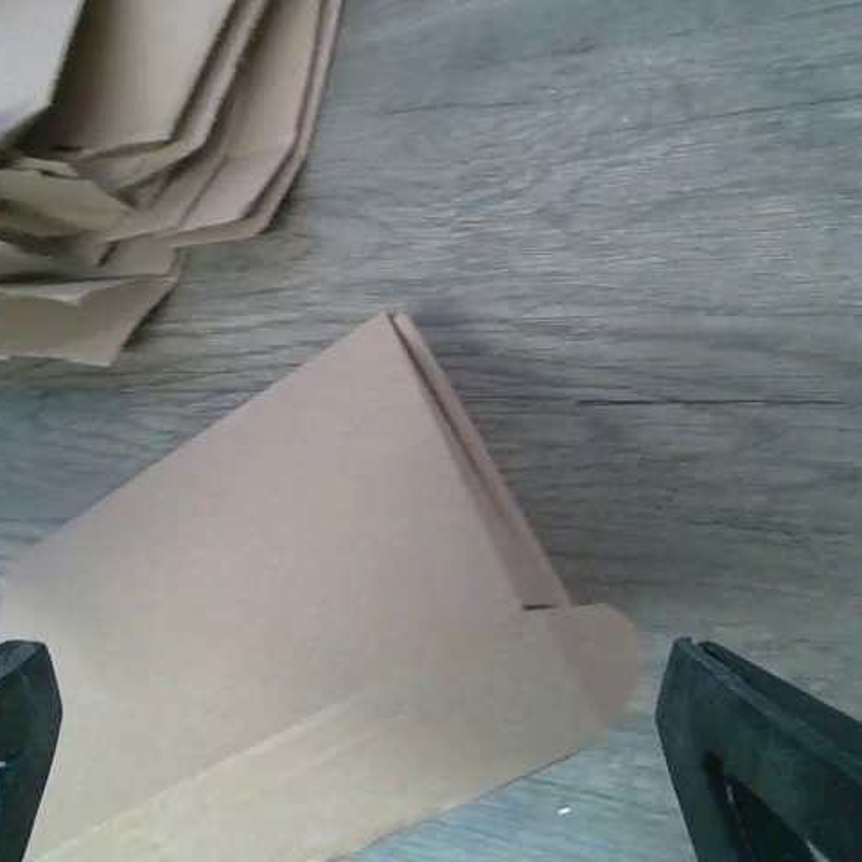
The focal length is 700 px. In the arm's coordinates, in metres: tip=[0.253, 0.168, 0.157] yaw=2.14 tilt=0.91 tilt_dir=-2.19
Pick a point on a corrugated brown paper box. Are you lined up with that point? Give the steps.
Corrugated brown paper box: at (316, 636)
Spot straight below the gripper: (486, 695)
Error right in the image ≈ -0.045 m
Error up in the image ≈ 0.015 m
Image right, in the arm's axes = (cos(yaw), sin(yaw)) = (cos(2.14), sin(2.14)) = (-0.539, 0.842)
Image up, in the arm's axes = (-sin(yaw), cos(yaw)) = (-0.842, -0.539)
Move = error right * image right + error up * image up = -0.045 * (-0.539, 0.842) + 0.015 * (-0.842, -0.539) = (0.012, -0.046) m
Goal = tip + move = (0.253, 0.168) + (0.012, -0.046) = (0.265, 0.122) m
Distance to move = sqrt(0.012^2 + (-0.046)^2) = 0.048 m
Lined up (within 0.02 m)? 0.048 >= 0.02, so no
